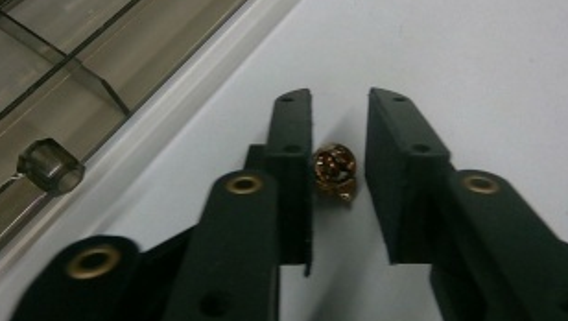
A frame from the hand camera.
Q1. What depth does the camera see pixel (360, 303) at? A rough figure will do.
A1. 10 cm

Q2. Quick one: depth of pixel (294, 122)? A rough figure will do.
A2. 9 cm

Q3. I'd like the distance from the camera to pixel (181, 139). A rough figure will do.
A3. 12 cm

